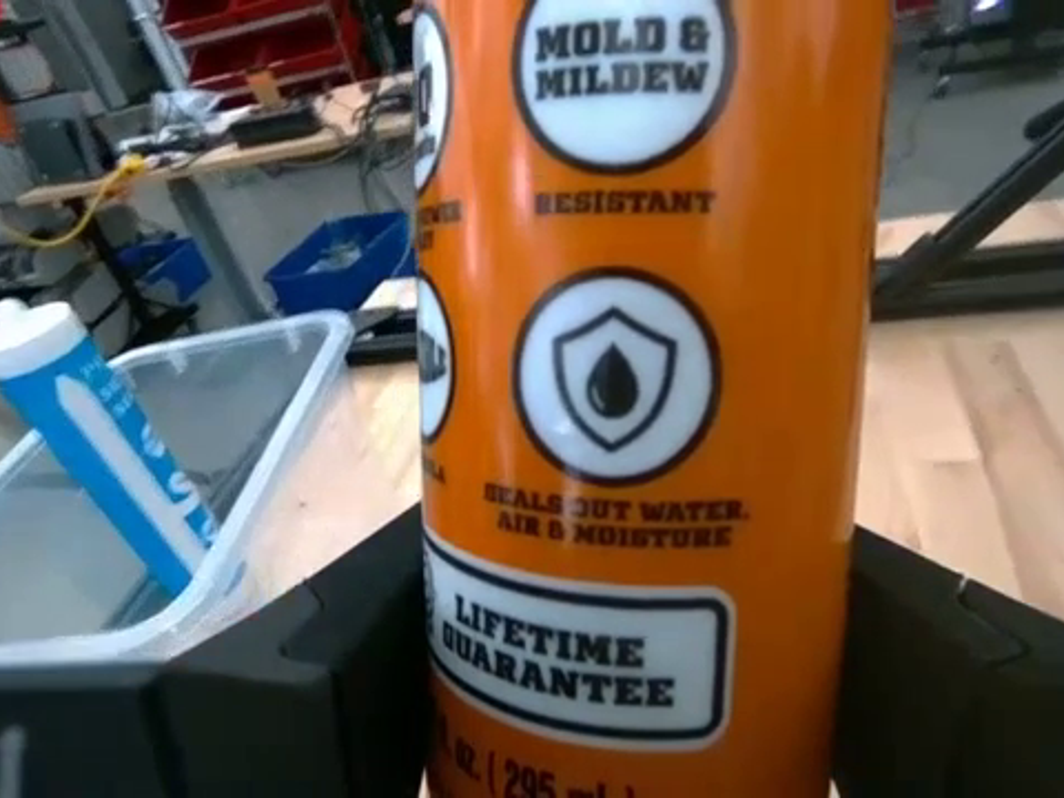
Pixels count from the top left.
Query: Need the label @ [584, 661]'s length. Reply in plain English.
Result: Based on the photo, the length of the label @ [584, 661] is estimated at 3.1 cm.
